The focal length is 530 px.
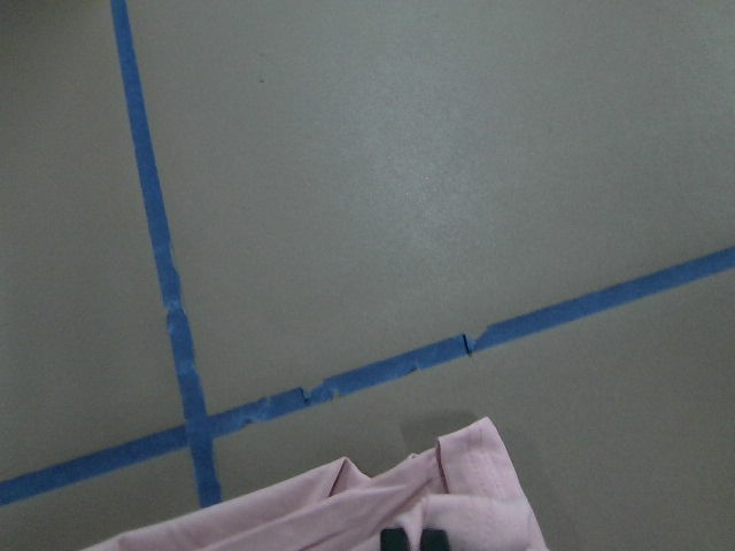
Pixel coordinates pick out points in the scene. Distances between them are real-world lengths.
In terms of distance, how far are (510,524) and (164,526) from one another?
0.139 meters

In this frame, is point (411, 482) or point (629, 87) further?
point (629, 87)

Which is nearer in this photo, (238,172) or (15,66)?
(238,172)

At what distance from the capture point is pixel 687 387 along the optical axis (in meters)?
0.237

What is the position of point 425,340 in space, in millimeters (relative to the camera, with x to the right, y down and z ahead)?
(26, 31, 247)

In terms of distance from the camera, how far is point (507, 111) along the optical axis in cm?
30.4

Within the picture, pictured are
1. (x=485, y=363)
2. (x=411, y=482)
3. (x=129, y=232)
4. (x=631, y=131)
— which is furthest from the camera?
(x=631, y=131)

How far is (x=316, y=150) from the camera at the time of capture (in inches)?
11.63

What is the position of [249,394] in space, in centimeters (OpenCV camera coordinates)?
(-5.4, 5.4, 23.9)

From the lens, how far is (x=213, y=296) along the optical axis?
0.850 ft

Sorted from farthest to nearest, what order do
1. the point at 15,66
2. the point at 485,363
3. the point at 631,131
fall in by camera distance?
the point at 15,66, the point at 631,131, the point at 485,363

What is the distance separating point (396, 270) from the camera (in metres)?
0.262

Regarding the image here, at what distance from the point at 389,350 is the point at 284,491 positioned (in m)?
0.075

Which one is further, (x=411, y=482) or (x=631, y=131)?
(x=631, y=131)

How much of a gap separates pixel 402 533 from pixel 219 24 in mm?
310

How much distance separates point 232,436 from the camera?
23.2 cm

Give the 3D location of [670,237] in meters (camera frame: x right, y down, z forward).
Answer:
(0.152, -0.019, 0.268)

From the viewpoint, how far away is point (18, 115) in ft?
1.017

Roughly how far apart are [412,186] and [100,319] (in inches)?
6.69

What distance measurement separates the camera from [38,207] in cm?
28.4

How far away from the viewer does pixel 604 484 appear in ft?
0.728

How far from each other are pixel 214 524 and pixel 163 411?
0.176ft

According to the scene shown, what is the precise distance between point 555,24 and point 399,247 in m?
0.186
